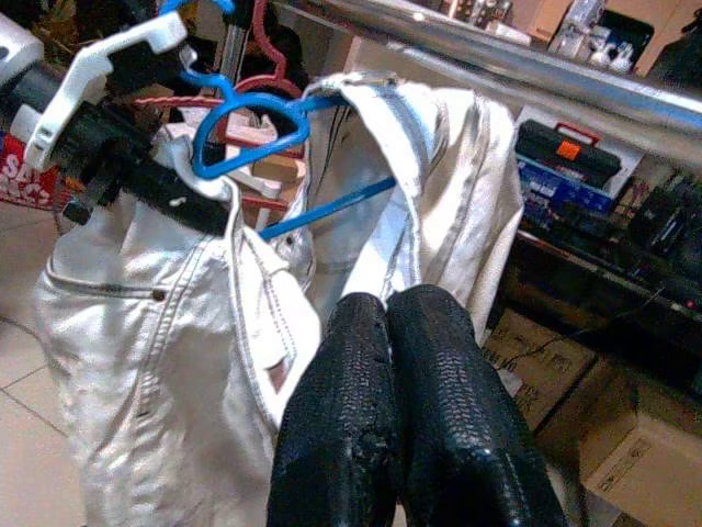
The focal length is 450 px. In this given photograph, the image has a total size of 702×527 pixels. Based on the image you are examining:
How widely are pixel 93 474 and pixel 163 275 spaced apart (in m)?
0.18

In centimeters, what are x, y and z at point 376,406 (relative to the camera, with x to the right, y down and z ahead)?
(0.4, 2.0, 6.0)

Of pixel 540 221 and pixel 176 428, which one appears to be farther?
pixel 540 221

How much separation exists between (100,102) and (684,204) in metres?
1.07

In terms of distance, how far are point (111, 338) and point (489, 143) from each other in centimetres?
31.2

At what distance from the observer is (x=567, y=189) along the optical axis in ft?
3.57

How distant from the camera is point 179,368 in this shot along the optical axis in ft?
1.09

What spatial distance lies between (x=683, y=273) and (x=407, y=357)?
3.464 ft

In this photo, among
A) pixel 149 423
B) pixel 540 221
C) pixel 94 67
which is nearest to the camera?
pixel 94 67

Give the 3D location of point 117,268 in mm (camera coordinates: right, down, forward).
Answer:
(-168, 8, 319)

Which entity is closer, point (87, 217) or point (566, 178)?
point (87, 217)

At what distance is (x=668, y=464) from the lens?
865mm

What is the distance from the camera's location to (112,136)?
274 mm

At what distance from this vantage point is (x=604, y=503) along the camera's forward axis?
106.5 centimetres

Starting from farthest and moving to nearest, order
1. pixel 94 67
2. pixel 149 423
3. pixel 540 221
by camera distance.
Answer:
pixel 540 221 > pixel 149 423 > pixel 94 67

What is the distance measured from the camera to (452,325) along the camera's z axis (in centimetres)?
7.7

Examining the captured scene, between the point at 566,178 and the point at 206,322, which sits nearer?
the point at 206,322

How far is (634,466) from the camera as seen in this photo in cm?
88.9

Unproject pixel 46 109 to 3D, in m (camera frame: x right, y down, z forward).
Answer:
(-0.173, -0.084, 0.252)

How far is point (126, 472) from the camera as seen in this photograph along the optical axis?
0.36 metres

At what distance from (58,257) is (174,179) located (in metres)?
0.11

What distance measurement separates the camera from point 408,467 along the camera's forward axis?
62 mm
